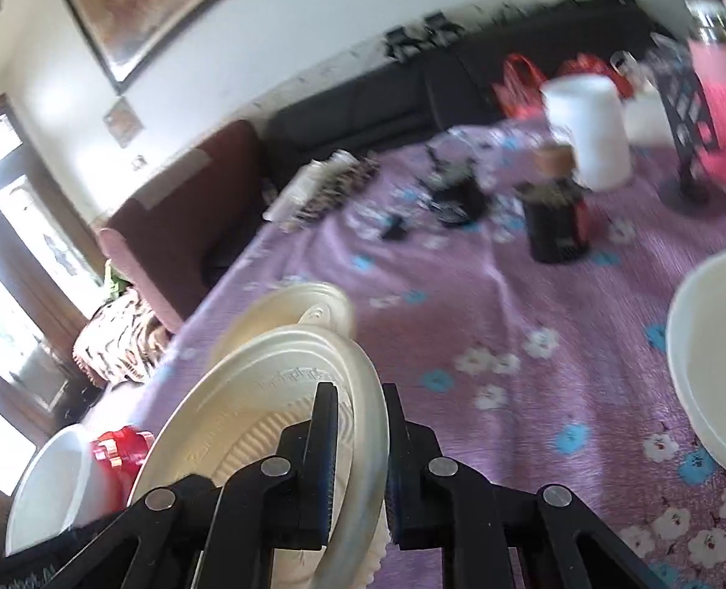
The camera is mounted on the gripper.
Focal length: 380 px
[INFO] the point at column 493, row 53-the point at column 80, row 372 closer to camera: The point at column 493, row 53.
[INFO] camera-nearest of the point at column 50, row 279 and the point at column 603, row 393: The point at column 603, row 393.
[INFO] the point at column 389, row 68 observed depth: 133 centimeters.
